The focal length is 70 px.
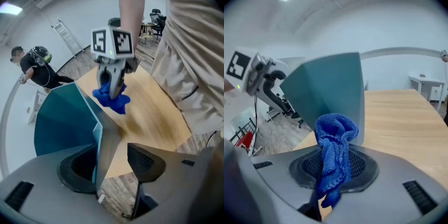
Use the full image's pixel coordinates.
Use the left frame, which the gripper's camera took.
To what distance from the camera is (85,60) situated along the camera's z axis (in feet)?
6.922

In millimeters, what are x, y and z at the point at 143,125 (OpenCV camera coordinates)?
(167, 73, 325)

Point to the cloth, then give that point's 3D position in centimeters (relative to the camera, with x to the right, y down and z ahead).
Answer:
(112, 98), at (0.2, -4.1, 19.8)

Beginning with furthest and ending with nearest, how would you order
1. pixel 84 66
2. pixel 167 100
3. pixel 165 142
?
pixel 84 66 > pixel 167 100 > pixel 165 142

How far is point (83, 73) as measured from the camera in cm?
185.2

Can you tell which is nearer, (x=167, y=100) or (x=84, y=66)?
(x=167, y=100)

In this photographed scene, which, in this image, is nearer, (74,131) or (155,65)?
(74,131)

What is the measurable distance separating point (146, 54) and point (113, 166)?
2.389 metres

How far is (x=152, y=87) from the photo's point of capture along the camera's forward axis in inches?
14.36

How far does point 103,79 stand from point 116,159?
38.9cm

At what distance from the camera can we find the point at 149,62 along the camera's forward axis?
50.94 inches

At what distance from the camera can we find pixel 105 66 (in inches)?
6.60

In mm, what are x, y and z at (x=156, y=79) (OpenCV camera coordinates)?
(289, -210, 360)

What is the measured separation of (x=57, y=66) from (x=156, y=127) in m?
4.443

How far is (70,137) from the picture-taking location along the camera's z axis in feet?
0.556

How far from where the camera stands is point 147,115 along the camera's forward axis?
0.333 meters

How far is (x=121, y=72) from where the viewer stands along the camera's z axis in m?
0.152

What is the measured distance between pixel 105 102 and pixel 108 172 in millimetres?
390
